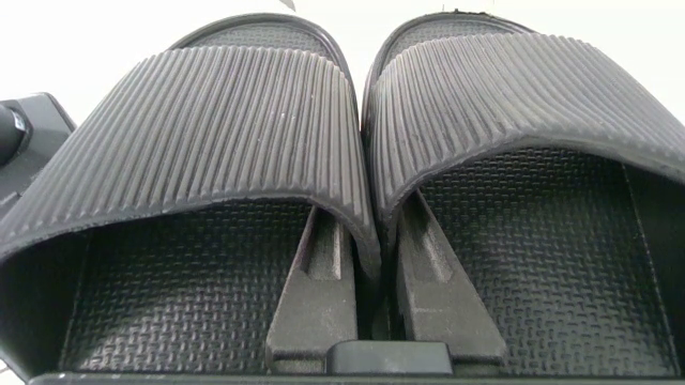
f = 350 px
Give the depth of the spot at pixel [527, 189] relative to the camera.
12.1 centimeters

